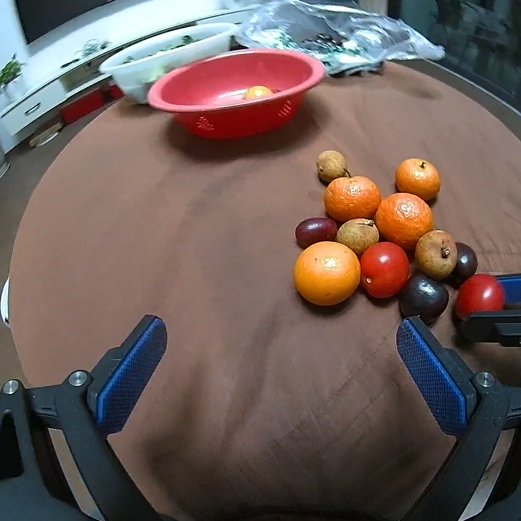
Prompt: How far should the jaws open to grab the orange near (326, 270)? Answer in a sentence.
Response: It's about 0.04 m across.

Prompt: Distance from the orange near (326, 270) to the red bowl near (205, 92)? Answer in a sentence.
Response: The distance is about 0.33 m.

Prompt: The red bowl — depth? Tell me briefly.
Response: Somewhere near 0.36 m.

